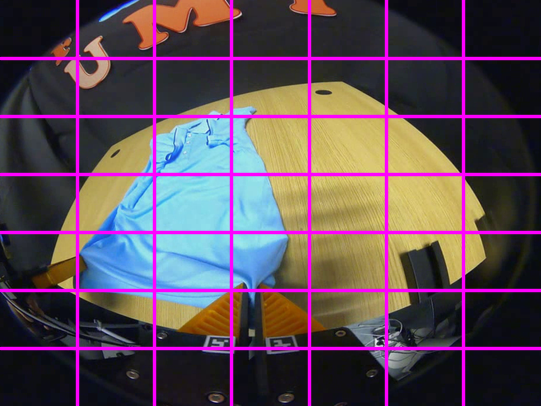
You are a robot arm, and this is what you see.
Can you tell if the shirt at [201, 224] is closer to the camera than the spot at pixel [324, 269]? nope
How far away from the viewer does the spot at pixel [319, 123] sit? 361 mm
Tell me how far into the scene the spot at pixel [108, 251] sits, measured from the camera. 205 mm
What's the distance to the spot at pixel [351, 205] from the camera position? 228 mm
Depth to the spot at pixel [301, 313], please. 97 mm
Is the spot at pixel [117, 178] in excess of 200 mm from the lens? yep
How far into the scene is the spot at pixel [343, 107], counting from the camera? 394 mm
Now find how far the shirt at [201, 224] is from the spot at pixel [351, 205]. 202 mm
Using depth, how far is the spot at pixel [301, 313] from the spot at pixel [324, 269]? 96 mm
